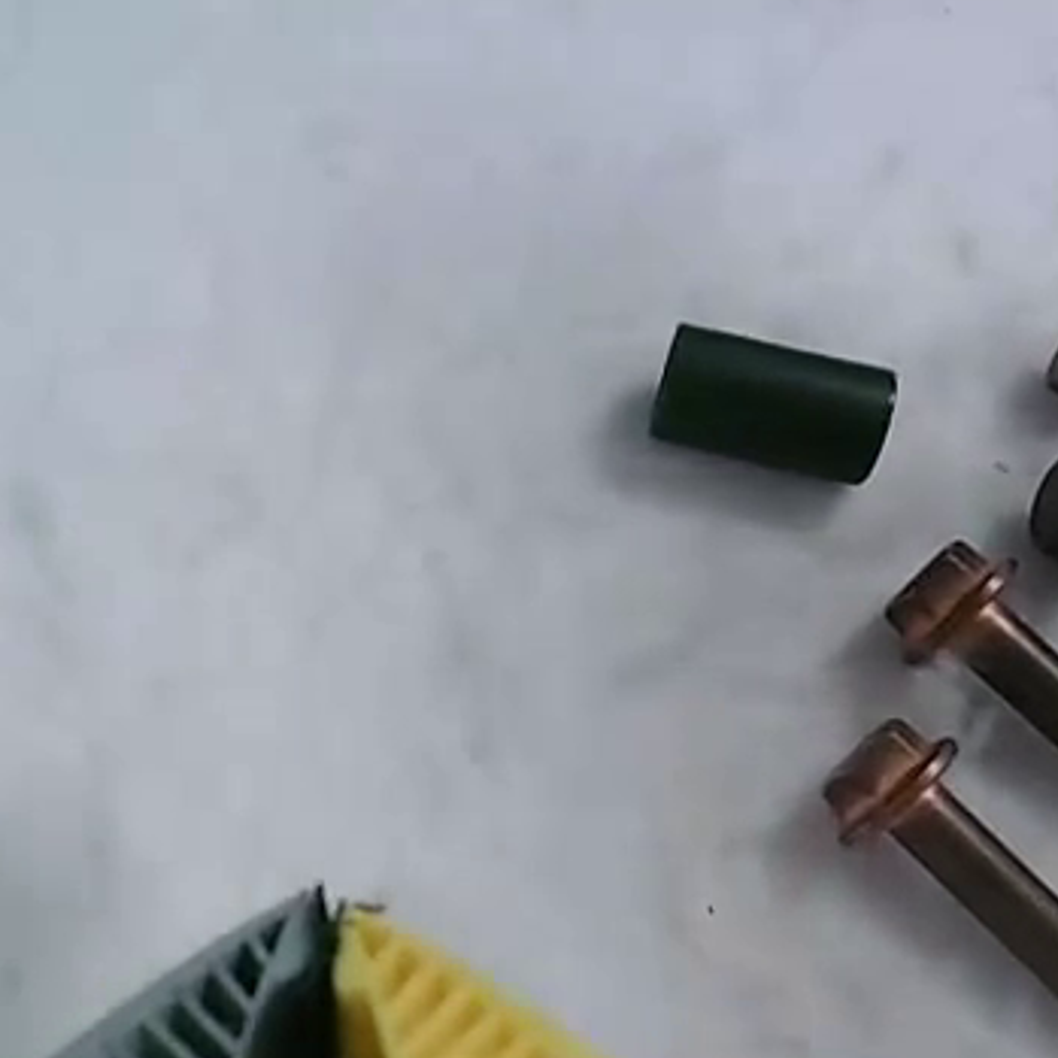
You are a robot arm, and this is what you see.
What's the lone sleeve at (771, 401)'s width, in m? Roughly 0.016 m.
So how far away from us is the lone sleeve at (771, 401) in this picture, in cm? Roughly 18.9 cm.
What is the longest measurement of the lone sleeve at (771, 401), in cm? Roughly 3.1 cm.
